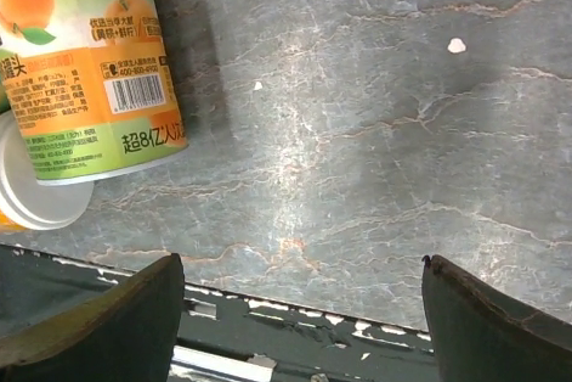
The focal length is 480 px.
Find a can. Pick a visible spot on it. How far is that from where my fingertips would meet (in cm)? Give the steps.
Where the fingertips would meet: pixel (301, 273), depth ≈ 14.9 cm
Can: pixel (71, 22), depth ≈ 18.6 cm
Forward = object depth − fingertip depth = 18.6 − 14.9 = 3.7 cm
Right of the fingertips ≈ -9.2 cm
Down from the fingertips ≈ -9.5 cm
Total distance = √(forward² + right² + down²) = √(3.7² + (-9.2)² + (-9.5)²) = 13.7 cm
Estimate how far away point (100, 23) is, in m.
0.191
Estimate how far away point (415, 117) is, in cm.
22.7
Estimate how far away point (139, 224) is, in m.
0.293
